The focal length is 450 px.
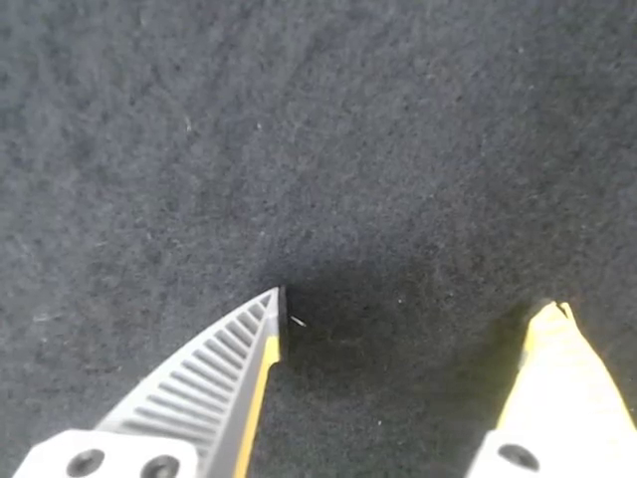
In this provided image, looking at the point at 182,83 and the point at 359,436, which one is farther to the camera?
the point at 359,436

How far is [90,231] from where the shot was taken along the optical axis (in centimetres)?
10.6

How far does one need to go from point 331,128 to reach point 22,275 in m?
0.081

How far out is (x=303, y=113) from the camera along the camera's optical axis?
0.327ft

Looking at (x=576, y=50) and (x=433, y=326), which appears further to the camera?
(x=433, y=326)

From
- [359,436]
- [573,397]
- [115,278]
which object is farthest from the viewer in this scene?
[359,436]

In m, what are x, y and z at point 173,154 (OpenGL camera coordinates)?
(-0.030, 0.017, -0.101)

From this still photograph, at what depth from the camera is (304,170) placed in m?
0.104

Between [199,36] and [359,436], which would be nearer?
[199,36]

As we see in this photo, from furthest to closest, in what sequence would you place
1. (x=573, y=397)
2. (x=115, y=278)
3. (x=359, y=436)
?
(x=359, y=436) → (x=115, y=278) → (x=573, y=397)

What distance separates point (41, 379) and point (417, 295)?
101 mm

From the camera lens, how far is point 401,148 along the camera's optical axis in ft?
0.340

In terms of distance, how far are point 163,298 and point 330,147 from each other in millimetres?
55

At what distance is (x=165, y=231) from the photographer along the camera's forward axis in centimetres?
10.7

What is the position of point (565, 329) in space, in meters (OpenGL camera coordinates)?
(0.062, -0.023, -0.109)

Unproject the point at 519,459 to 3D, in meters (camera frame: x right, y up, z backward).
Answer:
(0.033, -0.035, -0.071)

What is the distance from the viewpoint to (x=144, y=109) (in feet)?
0.320

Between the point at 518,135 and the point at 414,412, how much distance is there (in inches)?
3.15

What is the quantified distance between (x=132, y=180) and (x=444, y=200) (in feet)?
0.238

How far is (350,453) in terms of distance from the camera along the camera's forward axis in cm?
13.4

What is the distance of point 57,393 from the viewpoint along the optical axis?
12.1 centimetres

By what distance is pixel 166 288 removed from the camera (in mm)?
112

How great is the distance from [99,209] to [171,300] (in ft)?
0.091
